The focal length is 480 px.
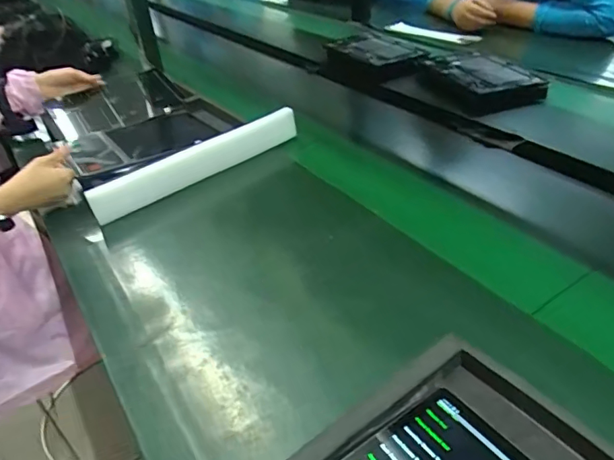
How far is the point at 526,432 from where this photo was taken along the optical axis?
1.338ft

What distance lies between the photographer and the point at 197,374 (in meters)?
0.497

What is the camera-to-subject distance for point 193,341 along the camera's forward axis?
535 mm

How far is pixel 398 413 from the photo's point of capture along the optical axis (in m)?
0.414

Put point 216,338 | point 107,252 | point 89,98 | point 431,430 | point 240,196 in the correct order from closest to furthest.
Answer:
point 431,430 < point 216,338 < point 107,252 < point 240,196 < point 89,98

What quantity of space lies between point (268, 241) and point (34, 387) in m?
0.596

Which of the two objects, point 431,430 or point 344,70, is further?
point 344,70

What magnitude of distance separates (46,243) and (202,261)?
0.466 meters

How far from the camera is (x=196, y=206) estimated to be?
0.775 meters

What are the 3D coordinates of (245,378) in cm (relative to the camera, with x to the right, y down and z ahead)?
(-6.2, 15.0, 48.9)

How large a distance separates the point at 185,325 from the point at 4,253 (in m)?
0.517

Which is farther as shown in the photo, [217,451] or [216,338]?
[216,338]

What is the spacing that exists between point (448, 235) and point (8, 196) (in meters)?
0.695

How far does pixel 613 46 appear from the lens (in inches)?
51.14

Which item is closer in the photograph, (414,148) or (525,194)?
(525,194)

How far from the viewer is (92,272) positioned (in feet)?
2.131

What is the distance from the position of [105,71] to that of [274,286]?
96.5cm

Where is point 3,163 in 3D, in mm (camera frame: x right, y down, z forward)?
(-604, -132, 963)

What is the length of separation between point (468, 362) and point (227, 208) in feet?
1.463

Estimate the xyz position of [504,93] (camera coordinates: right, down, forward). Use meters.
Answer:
(0.398, -0.275, 0.975)

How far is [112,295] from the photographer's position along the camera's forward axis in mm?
603

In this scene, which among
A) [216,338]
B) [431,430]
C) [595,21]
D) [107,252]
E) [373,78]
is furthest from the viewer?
[595,21]

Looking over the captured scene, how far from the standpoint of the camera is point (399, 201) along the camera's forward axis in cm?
83.6
